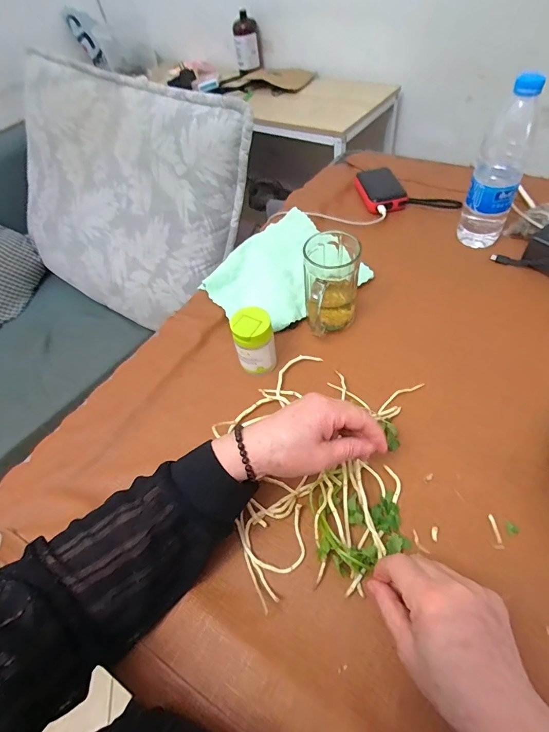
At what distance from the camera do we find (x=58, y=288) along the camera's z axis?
1.26 metres

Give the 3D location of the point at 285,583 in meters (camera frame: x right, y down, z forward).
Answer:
(0.010, 0.202, 0.357)

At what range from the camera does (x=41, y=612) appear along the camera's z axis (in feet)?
0.89

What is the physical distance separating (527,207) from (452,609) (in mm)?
664

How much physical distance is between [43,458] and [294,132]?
84.4 cm

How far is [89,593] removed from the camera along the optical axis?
29.5 cm

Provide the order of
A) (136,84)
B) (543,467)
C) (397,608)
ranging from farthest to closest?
(136,84) > (543,467) > (397,608)

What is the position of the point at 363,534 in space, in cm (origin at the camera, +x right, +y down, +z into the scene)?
(8.7, 16.4, 37.5)

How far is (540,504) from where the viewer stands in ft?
1.24

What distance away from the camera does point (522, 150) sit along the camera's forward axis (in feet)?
1.68

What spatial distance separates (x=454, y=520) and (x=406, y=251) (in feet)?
1.38

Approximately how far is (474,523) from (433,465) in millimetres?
65

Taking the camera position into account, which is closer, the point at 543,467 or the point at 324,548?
the point at 324,548

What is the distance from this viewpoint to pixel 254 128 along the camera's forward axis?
84.6cm

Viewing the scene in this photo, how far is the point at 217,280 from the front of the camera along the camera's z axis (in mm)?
606

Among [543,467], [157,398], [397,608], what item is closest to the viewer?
[397,608]

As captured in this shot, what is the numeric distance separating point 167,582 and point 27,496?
217mm

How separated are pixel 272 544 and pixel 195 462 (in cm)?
12.2

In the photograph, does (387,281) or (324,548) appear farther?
(387,281)

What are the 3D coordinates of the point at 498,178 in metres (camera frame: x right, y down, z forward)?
(0.317, -0.265, 0.542)

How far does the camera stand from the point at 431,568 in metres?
0.28

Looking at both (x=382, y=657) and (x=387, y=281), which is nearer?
(x=382, y=657)

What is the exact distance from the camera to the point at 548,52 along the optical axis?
85.8 cm
